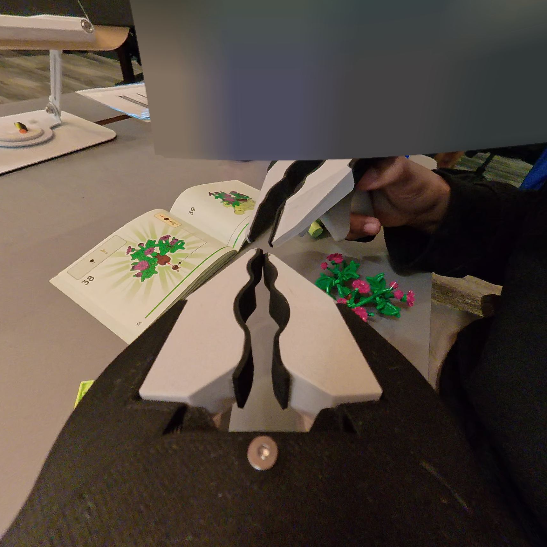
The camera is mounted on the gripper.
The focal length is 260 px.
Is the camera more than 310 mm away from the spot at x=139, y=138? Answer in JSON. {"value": true}
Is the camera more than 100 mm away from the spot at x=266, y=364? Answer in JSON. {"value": true}
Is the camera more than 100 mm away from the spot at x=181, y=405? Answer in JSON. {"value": false}
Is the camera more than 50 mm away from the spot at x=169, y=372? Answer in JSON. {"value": true}
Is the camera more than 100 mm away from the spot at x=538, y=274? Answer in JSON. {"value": true}
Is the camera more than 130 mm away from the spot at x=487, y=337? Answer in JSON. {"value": true}
